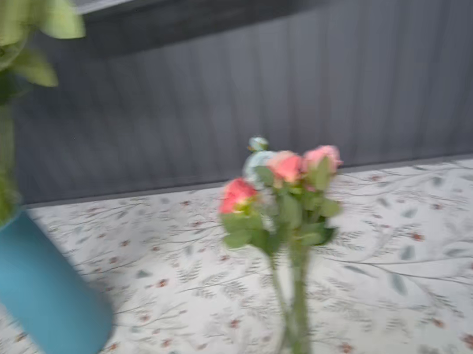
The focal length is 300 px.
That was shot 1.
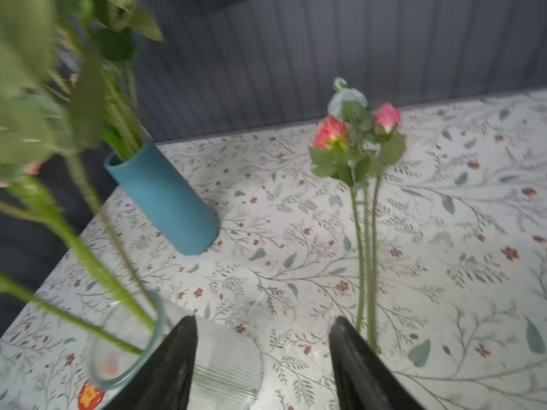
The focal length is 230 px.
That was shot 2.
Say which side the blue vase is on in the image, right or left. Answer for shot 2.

left

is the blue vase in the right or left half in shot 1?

left

